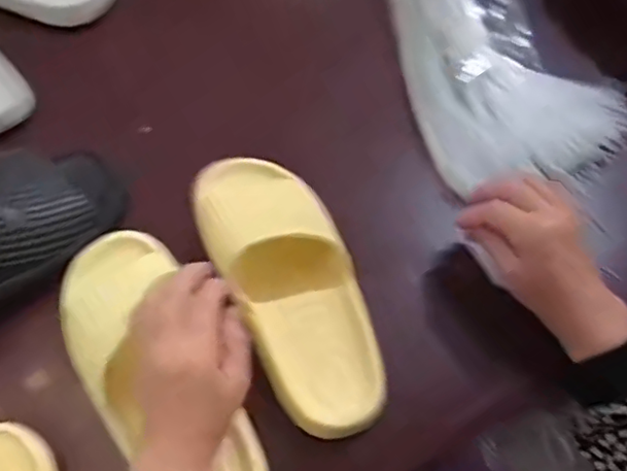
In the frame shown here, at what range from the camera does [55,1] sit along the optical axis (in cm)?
68.8

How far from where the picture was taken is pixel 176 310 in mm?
419

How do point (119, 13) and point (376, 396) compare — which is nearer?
point (376, 396)

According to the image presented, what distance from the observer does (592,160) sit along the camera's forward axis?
0.614 metres

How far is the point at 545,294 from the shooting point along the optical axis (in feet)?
1.555

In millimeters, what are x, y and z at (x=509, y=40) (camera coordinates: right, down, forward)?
(201, -198, 665)

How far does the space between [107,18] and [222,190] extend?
289mm

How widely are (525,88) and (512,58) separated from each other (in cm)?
5.1

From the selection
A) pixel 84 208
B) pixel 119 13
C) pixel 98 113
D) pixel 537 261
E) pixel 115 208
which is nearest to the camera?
pixel 537 261

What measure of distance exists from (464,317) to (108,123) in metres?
0.403

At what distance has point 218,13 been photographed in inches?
26.51

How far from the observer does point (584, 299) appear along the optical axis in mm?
463

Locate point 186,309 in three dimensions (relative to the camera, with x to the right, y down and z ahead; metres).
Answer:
(-0.088, 0.052, 0.421)

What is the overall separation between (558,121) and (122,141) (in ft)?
1.401

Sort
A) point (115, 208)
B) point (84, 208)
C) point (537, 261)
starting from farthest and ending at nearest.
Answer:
point (115, 208)
point (84, 208)
point (537, 261)

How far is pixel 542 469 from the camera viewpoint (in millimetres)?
945

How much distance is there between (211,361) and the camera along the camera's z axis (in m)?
0.402

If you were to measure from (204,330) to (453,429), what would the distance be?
271 mm

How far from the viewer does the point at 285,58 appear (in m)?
0.640

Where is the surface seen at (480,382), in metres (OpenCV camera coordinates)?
(0.146, 0.130, 0.539)

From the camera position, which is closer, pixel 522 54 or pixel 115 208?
pixel 115 208

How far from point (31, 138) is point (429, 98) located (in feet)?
1.311

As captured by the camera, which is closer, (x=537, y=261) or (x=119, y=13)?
(x=537, y=261)
